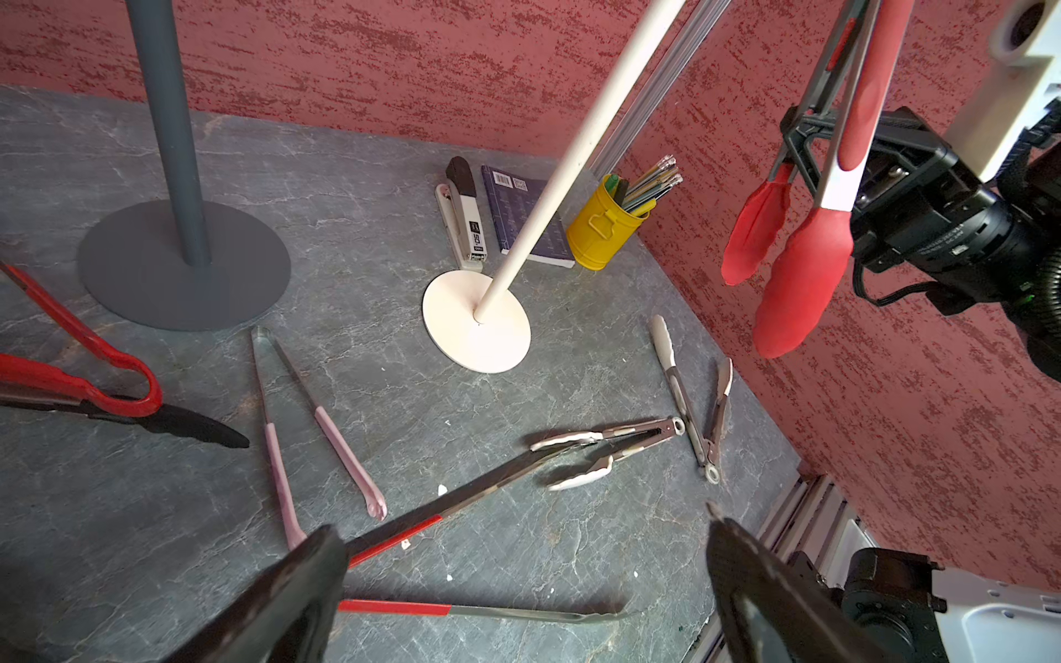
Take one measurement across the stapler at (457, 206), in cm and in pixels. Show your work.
Actual size: about 14.2 cm
Edge pixels: (449, 162), (471, 270)
Size in the image = sqrt((471 - 449)^2 + (270 - 162)^2) = 110 px
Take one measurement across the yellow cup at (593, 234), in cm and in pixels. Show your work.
Actual size: about 10.7 cm
Edge pixels: (574, 257), (619, 206)
Size in the image = sqrt((619 - 574)^2 + (257 - 206)^2) = 68 px
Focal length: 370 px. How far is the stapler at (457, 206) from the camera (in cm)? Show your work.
Distance from the camera = focal length * actual size / size in the image = 370 * 14.2 / 110 = 47.8 cm
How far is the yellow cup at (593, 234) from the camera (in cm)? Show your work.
Distance from the camera = focal length * actual size / size in the image = 370 * 10.7 / 68 = 58.2 cm
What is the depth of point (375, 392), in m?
0.349
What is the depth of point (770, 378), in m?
0.700
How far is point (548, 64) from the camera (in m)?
0.607
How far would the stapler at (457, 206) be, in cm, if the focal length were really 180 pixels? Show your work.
Distance from the camera = focal length * actual size / size in the image = 180 * 14.2 / 110 = 23.2 cm
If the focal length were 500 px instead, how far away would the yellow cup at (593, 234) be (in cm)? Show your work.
Distance from the camera = focal length * actual size / size in the image = 500 * 10.7 / 68 = 78.7 cm
